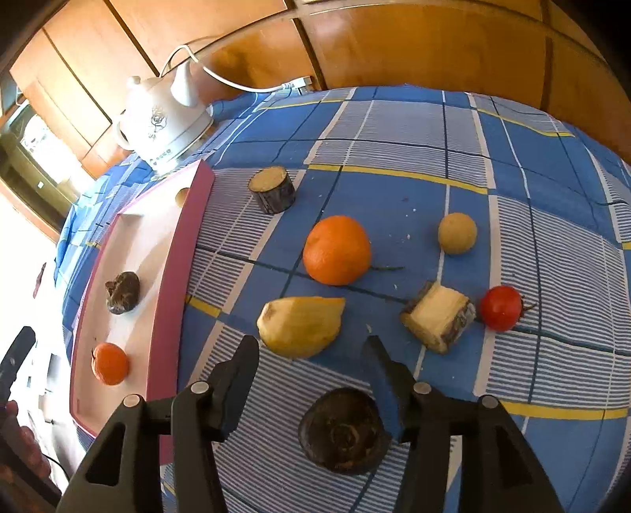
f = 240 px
A speaker who always confuses left and right asks for 'the left one' of the dark-skinned stub and the red tomato at <502, 308> in this picture. Which do they actually want, the red tomato at <502, 308> or the dark-skinned stub? the red tomato
Which way, left or right, should the view swing so the shot moves off the peeled yellow fruit at <302, 326> and onto the red tomato at <502, 308>? right
If detections are sorted by top-left-origin y in ascending order, which comes first, the dark round fruit at <343, 430> or the red tomato at <502, 308>? the red tomato
First claim: the dark-skinned stub is nearer the camera than the peeled yellow fruit at <302, 326>. Second claim: the peeled yellow fruit at <302, 326> is nearer the camera than the dark-skinned stub. Which is true, the second claim or the first claim? the second claim
